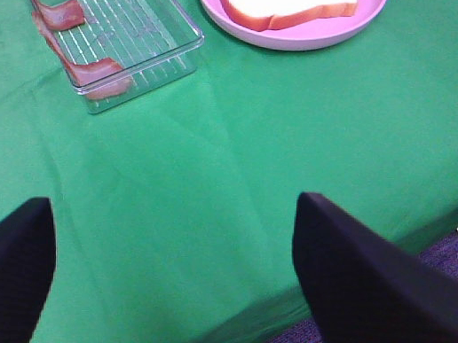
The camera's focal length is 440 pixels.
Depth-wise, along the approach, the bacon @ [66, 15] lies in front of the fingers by 41.1 centimeters.
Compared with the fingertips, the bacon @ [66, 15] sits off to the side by 11.6 centimeters left.
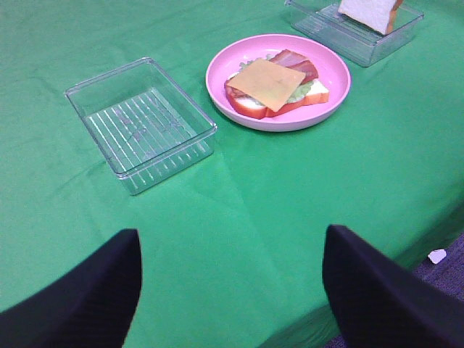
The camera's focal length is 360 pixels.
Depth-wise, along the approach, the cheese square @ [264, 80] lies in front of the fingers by 42.1 centimeters.
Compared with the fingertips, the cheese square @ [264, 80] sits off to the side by 5.6 centimeters right.
